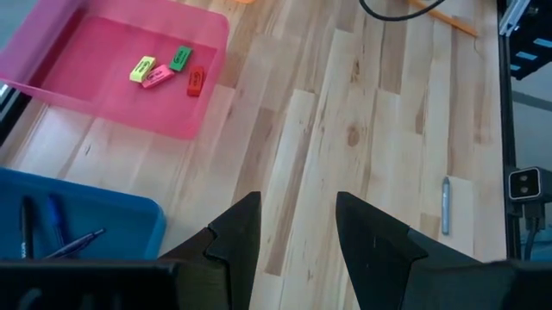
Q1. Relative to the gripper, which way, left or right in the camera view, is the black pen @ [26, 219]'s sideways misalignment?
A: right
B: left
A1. B: left

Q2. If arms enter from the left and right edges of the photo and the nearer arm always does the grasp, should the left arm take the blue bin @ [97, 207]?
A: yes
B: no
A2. A: yes

